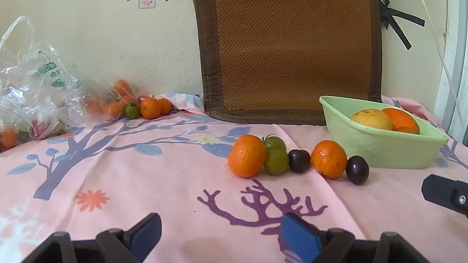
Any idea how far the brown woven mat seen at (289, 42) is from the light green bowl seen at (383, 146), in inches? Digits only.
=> 11.2
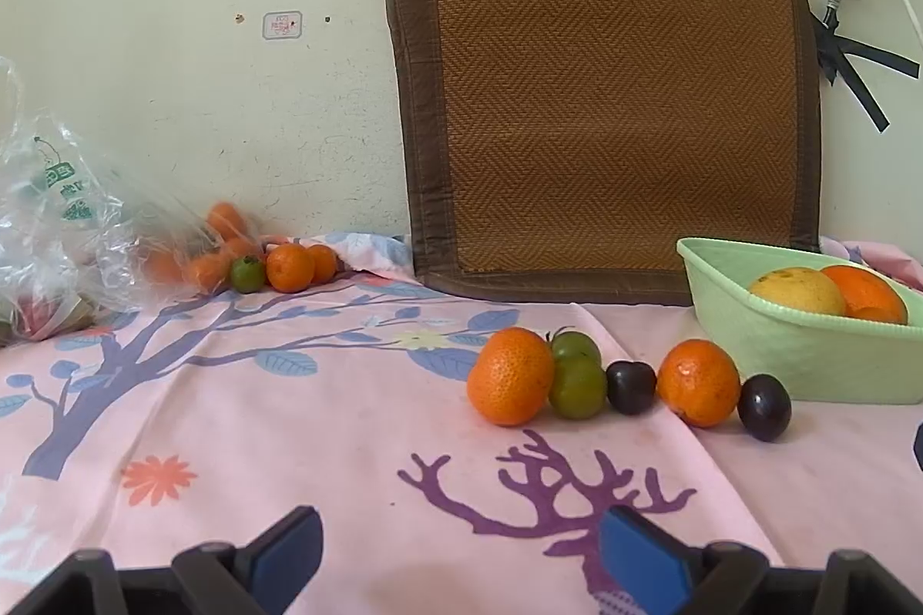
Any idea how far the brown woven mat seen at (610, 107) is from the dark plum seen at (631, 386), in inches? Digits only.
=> 11.8
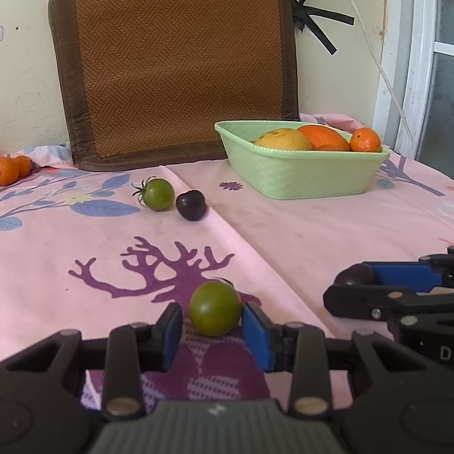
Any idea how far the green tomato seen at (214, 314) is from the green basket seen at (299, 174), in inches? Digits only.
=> 7.5
